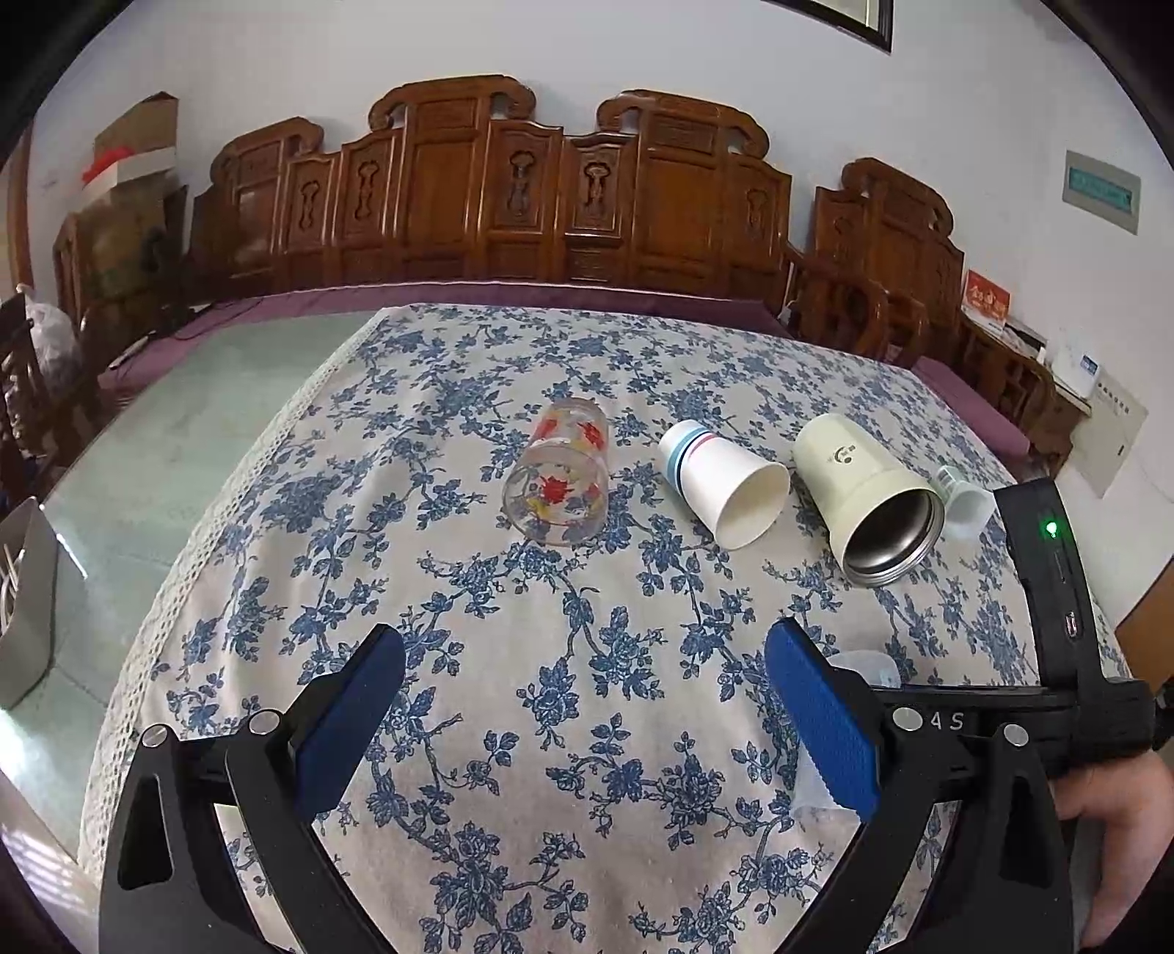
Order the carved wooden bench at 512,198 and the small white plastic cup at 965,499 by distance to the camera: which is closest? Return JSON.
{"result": "small white plastic cup"}
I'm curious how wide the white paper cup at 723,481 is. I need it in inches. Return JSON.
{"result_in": 2.3}
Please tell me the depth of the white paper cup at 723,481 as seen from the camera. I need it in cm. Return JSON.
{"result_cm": 27.8}
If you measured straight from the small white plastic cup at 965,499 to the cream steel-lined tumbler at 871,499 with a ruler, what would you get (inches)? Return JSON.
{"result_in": 7.7}
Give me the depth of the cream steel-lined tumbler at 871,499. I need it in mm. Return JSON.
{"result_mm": 250}
